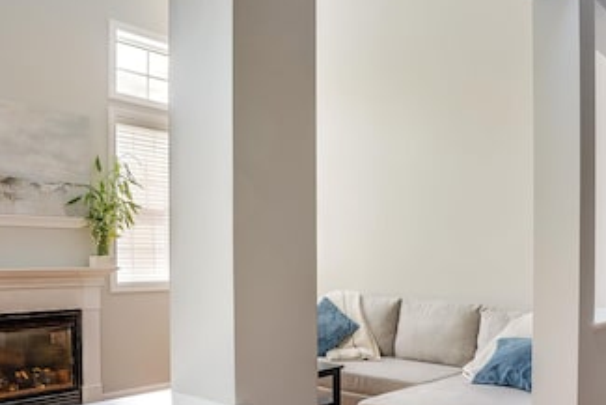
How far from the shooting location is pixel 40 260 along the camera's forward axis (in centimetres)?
482

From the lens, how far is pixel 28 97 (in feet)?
15.9

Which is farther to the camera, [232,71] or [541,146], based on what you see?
[541,146]

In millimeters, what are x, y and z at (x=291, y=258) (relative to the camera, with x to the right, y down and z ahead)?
(-22, 131, 1384)

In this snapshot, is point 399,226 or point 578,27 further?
point 399,226

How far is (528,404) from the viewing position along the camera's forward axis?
2.99m

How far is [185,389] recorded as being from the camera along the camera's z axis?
135 centimetres

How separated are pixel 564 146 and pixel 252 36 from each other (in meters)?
1.80

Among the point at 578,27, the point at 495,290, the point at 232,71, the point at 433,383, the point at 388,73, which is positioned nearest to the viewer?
the point at 232,71

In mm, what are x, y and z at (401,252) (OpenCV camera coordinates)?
(871, 442, 5113)

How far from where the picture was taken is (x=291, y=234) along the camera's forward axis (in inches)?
54.7

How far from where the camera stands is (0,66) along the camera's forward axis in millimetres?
4715

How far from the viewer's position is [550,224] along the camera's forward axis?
2611 mm

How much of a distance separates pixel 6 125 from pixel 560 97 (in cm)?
390

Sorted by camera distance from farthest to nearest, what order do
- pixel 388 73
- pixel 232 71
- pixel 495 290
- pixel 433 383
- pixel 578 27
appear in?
pixel 388 73
pixel 495 290
pixel 433 383
pixel 578 27
pixel 232 71

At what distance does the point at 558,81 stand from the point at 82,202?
3.83m

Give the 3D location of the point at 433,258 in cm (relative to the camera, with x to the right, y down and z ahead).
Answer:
(110, 47, 488)

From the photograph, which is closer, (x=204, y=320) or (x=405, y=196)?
(x=204, y=320)

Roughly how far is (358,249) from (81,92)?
104 inches

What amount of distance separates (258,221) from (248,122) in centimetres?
21

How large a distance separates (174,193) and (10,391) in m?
3.88

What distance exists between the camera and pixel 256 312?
1.30 meters

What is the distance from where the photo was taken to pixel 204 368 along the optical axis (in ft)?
4.31
